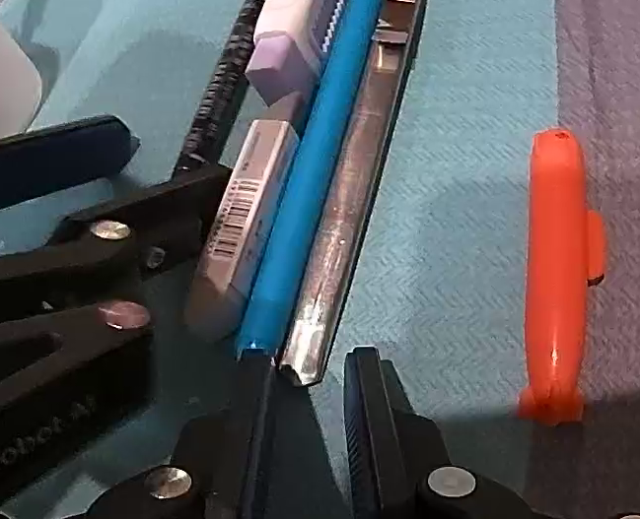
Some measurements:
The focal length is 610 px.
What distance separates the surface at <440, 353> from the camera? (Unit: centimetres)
13.0 cm.
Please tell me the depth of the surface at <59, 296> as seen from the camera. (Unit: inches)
3.9 in.
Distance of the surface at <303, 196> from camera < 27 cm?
Yes.
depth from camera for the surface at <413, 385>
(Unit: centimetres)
12.8 cm.
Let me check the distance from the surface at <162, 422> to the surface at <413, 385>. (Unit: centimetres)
6.0 cm.
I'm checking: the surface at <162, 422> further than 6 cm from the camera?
Yes.
